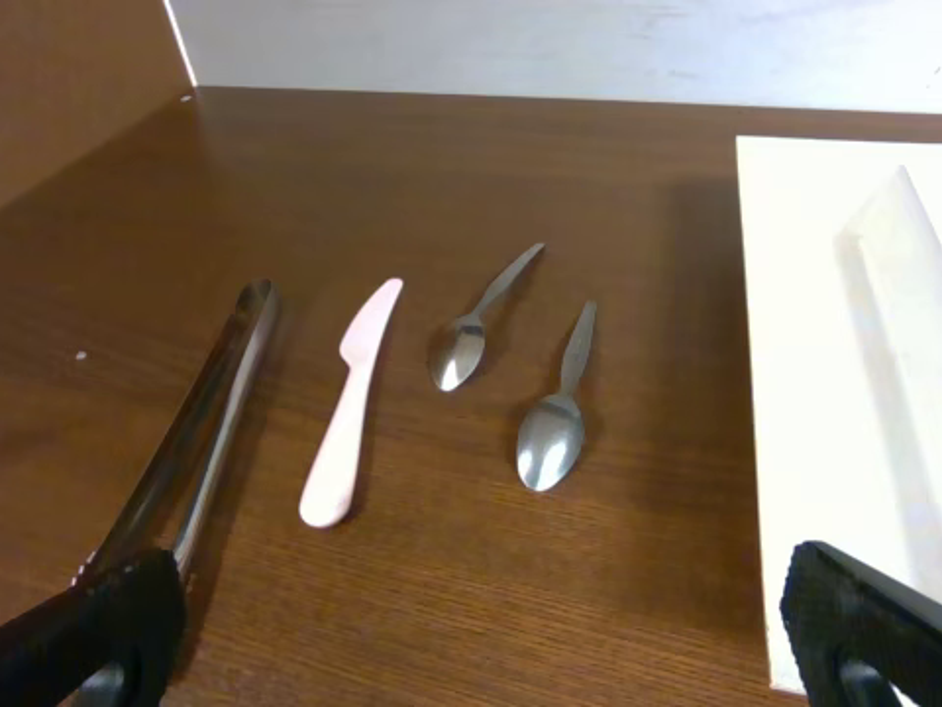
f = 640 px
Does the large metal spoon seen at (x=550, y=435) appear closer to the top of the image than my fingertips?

yes

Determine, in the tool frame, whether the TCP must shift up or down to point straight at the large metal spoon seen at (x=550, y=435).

down

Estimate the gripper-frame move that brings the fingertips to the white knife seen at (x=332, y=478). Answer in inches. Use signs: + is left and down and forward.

2.6, 3.8, 6.1

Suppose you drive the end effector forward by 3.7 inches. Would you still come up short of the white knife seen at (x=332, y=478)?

yes

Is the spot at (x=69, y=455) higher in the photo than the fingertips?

yes

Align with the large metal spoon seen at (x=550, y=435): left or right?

right

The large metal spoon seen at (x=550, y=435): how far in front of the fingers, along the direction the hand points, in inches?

6.3

